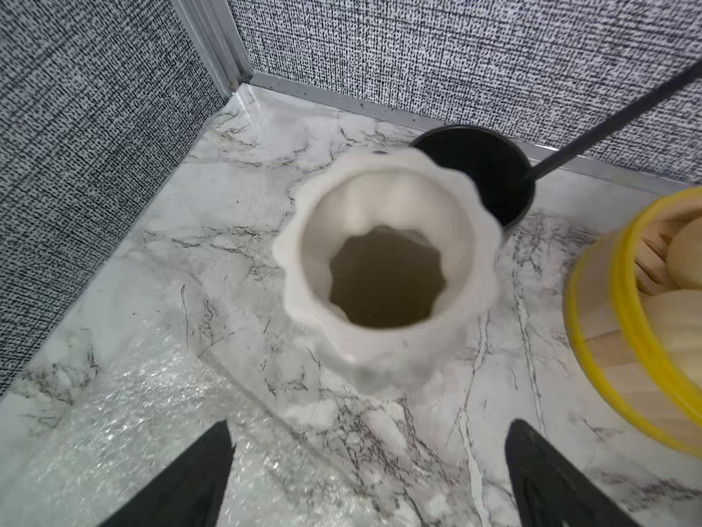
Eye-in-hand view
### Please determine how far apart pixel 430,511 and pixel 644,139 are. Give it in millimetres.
approximately 356mm

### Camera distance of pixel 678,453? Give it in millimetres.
approximately 187mm

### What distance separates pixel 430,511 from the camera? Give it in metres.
approximately 0.188m

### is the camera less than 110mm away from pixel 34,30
no

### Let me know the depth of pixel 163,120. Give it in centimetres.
approximately 36.5cm

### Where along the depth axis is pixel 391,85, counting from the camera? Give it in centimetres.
approximately 34.2cm

